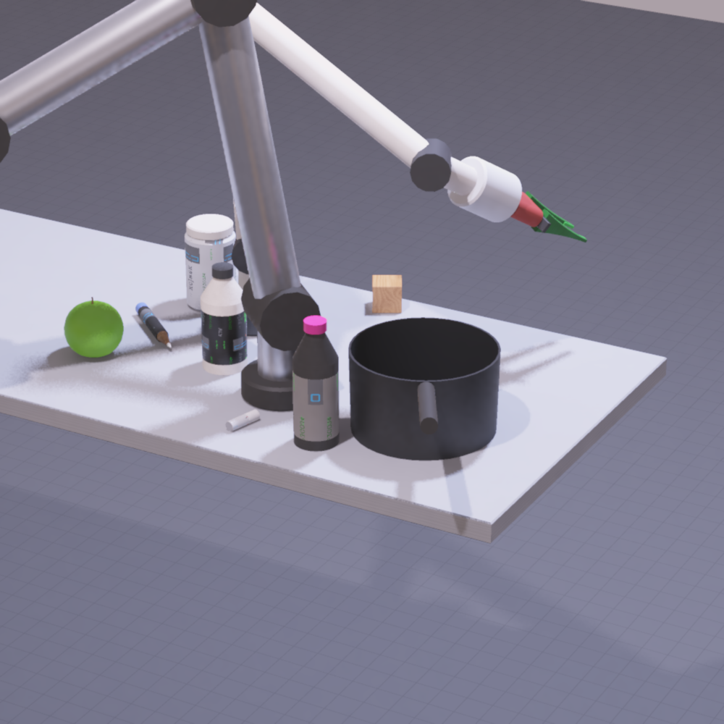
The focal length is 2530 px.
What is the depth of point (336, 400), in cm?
328.1
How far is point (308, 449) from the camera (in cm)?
329.6
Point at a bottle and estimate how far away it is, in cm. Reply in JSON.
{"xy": [223, 323], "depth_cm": 347.1}
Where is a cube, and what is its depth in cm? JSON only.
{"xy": [386, 294], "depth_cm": 368.0}
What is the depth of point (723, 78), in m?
7.350
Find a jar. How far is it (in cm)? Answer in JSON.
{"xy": [205, 251], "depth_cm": 364.8}
